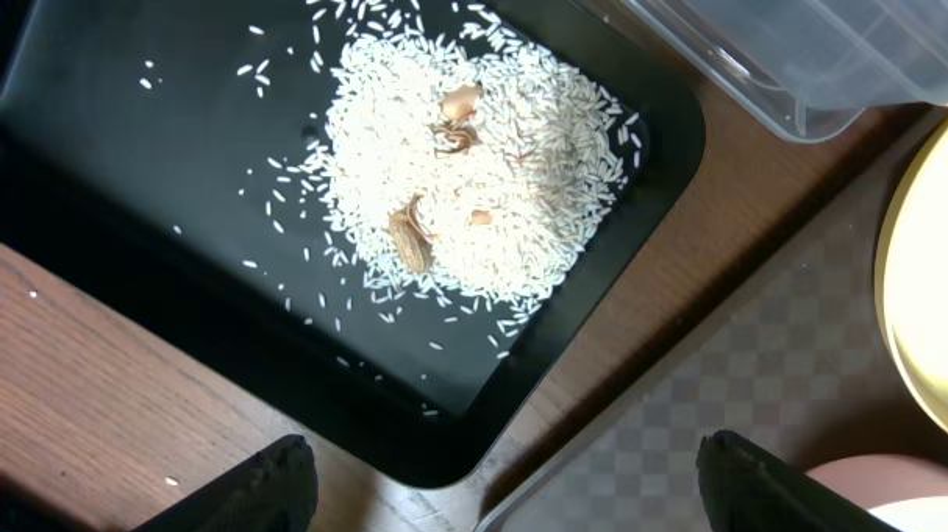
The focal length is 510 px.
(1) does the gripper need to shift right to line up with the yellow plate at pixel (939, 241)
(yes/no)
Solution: Yes
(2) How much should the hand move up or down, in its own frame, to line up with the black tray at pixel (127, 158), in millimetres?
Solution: up by 23
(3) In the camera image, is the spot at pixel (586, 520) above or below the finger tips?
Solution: Below
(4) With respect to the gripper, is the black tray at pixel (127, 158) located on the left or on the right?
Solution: left
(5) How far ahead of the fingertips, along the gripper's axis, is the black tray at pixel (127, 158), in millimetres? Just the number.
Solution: 155
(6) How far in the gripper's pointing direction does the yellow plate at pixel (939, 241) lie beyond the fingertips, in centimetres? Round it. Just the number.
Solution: 13
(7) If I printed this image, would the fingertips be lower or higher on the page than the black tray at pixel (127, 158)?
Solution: Lower
